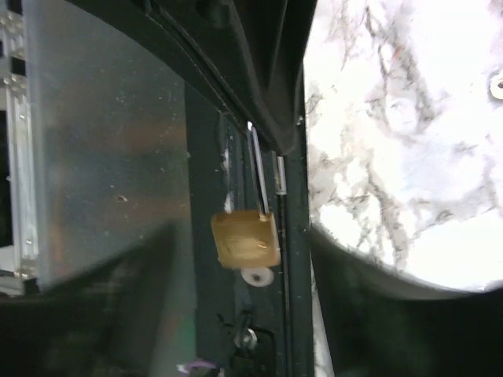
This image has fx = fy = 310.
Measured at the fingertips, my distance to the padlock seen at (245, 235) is 0.2 in.
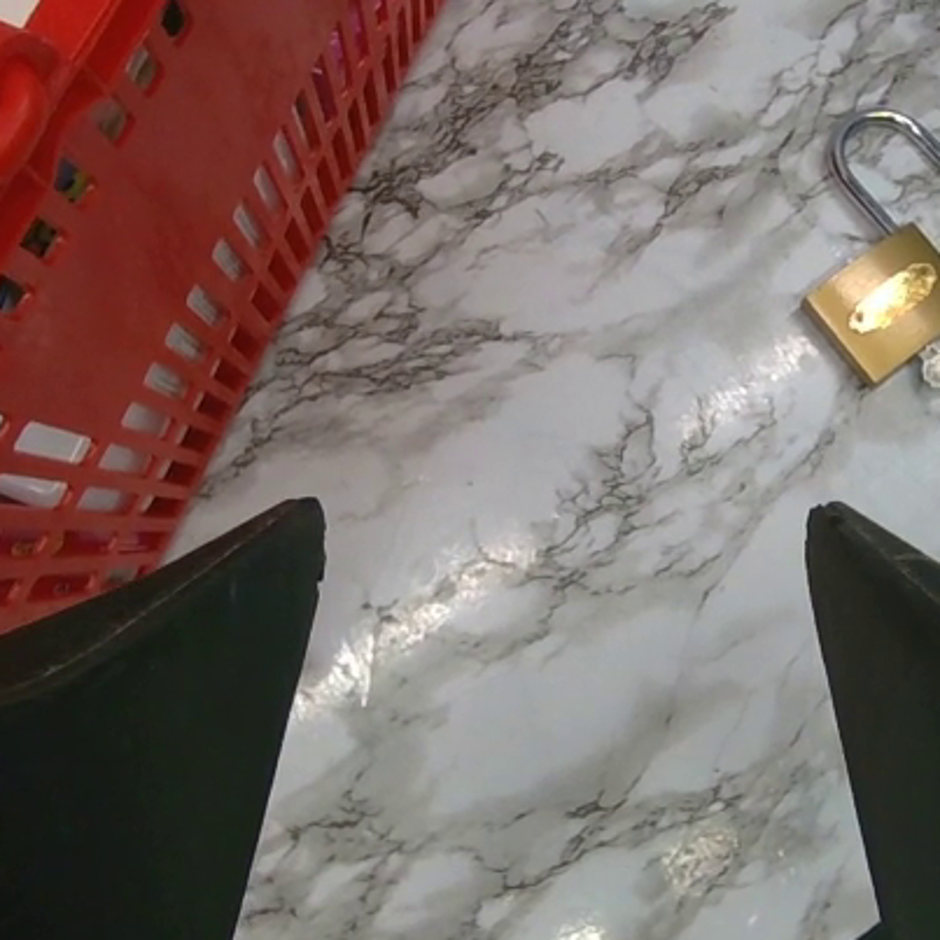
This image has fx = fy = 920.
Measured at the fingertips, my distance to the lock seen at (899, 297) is 12.0 in.
